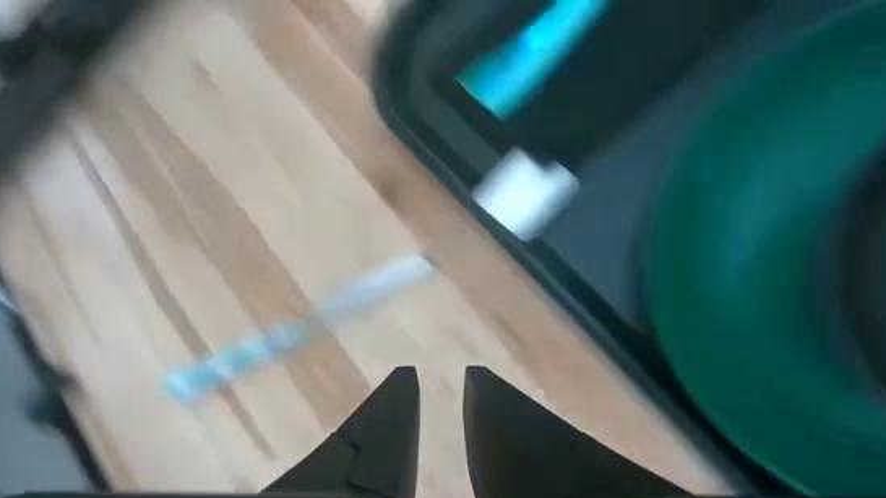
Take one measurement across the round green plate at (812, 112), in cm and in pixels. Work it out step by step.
True span ≈ 20.8 cm
Opposite edges: (775, 55), (775, 474)
Span in pixels = 474 − 55 = 419 px
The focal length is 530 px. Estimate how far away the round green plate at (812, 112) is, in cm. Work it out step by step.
Depth = focal length × true span ÷ span in pixels = 530 × 20.8 ÷ 419 = 26.3 cm
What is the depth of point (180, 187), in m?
0.423
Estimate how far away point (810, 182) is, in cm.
27.4
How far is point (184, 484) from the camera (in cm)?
39.8
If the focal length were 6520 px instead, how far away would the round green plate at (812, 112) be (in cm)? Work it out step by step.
Depth = focal length × true span ÷ span in pixels = 6520 × 20.8 ÷ 419 = 323.7 cm
